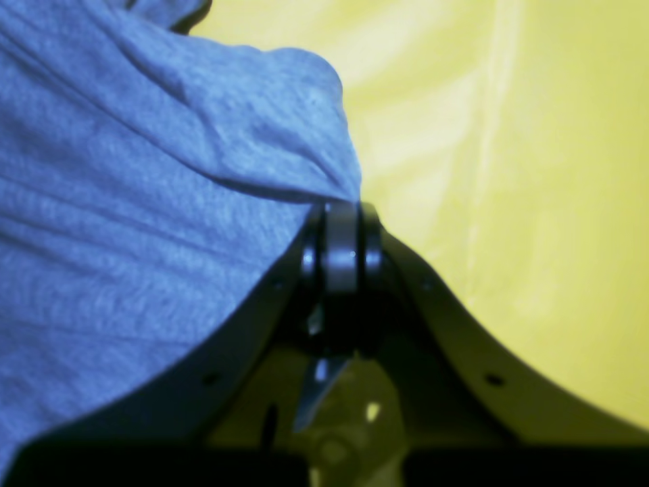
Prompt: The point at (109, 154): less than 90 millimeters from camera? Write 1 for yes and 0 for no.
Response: 0

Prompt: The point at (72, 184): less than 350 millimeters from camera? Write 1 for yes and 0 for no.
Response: 1

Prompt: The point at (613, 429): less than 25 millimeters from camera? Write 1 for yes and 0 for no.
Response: 0

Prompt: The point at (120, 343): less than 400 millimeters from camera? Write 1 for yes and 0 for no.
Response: 1

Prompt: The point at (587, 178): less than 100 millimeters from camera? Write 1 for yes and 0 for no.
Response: 0

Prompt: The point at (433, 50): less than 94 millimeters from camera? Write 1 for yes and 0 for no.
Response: 0

